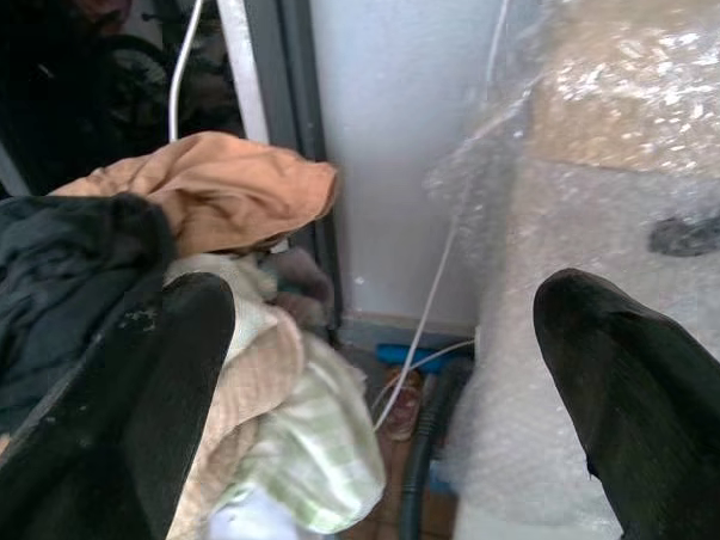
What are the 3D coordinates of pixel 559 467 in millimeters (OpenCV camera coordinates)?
(131, 130, 319)

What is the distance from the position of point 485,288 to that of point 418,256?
0.62m

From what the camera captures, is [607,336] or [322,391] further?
[322,391]

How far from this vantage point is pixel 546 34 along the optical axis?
20.8 cm

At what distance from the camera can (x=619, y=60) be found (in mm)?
186

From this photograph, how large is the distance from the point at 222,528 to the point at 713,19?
0.32 meters

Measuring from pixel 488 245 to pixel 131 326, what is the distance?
0.22m

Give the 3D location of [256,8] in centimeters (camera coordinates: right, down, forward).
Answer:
(-14.2, -35.7, 66.3)

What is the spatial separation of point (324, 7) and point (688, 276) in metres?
0.64

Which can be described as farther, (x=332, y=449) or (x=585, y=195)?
(x=332, y=449)

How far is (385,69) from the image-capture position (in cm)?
73.0

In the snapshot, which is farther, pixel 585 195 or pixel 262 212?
pixel 262 212

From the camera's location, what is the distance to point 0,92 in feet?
3.03

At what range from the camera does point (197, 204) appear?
398mm

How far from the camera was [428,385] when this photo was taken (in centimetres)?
91.0

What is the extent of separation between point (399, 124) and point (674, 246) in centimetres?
61.1

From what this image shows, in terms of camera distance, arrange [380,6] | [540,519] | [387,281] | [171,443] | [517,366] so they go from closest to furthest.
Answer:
[171,443] < [517,366] < [540,519] < [380,6] < [387,281]

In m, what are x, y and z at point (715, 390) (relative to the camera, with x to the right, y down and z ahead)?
(0.045, 0.015, 0.061)

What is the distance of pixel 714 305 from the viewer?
0.712ft

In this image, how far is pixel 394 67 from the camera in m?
0.72

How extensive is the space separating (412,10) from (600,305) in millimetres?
689

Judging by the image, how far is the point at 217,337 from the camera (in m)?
0.10

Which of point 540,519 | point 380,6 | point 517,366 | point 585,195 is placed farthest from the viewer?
point 380,6
